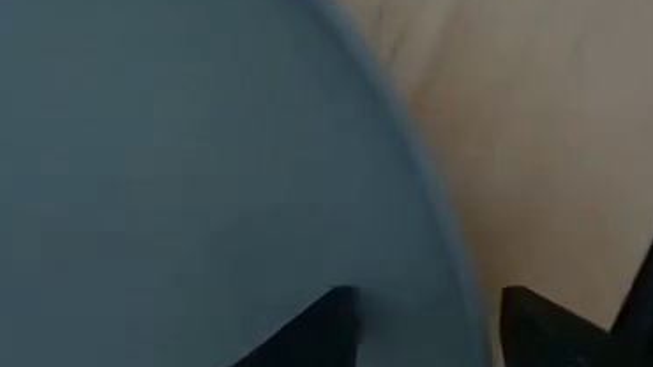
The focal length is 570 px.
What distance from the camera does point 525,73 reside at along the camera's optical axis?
10.8cm

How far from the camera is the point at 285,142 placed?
11.2 centimetres

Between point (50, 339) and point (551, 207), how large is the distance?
10.2cm

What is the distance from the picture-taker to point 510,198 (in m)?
0.110

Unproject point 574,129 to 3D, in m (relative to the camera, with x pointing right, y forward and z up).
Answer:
(0.049, 0.110, 0.011)

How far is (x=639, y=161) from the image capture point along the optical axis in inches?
4.34

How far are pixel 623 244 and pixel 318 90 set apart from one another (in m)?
0.069

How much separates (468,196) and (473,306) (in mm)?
22

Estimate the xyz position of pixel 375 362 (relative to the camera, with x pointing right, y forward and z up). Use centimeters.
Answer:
(1.0, 11.2, -3.6)

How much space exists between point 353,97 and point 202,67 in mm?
29

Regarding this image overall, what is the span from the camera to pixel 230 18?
11.0 centimetres

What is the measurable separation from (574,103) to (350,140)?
0.147 feet

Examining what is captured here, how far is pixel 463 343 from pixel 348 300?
0.101 feet

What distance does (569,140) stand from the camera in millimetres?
110

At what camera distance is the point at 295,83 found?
0.361ft

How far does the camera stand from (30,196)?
0.115 m

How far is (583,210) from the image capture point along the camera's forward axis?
0.363 ft

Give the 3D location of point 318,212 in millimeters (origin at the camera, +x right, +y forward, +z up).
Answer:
(-1, 112, -6)

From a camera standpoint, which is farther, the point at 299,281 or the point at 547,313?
the point at 299,281

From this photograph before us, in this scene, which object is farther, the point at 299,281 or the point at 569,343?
the point at 299,281
